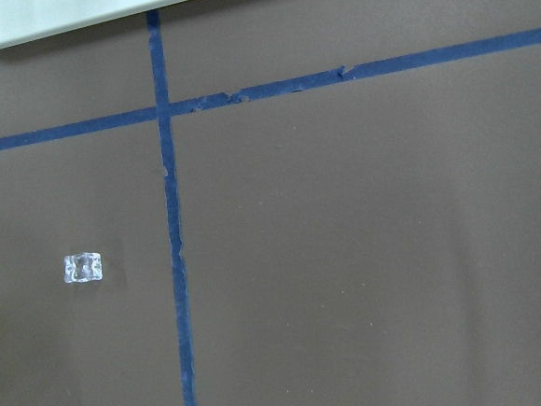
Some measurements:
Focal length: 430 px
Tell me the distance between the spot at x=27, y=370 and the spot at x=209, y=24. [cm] 28.5
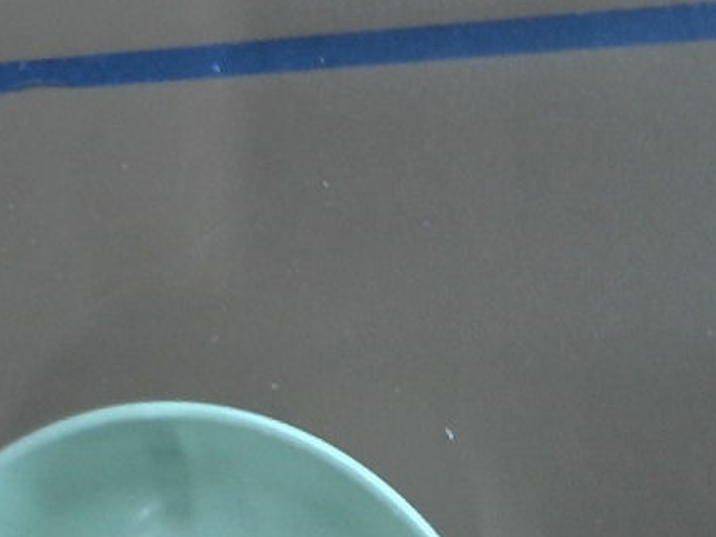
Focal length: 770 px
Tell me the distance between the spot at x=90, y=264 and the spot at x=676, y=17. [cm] 17.0
